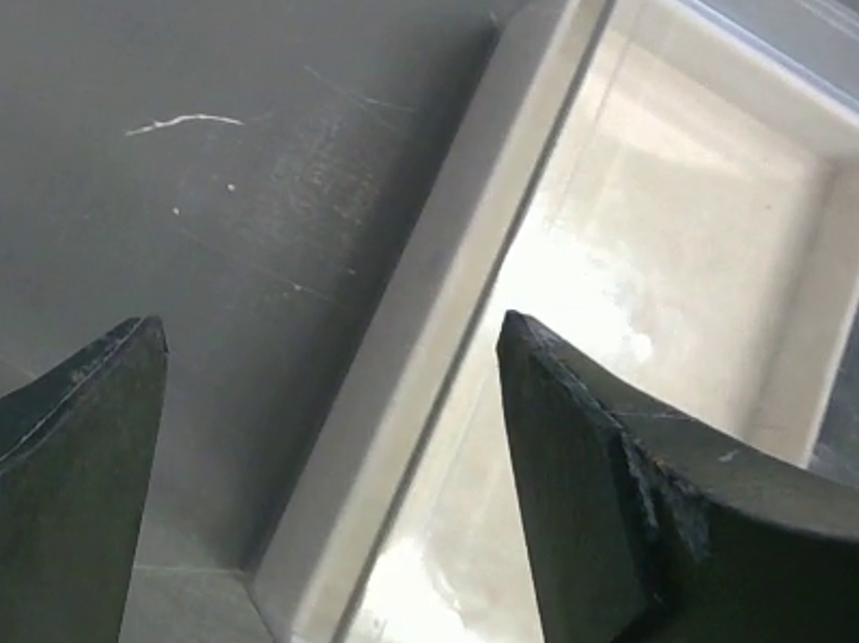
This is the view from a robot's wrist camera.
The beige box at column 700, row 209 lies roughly 0.191 m from the fingertips.
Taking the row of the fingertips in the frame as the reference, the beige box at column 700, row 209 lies above it.
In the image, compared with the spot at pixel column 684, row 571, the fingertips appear higher.
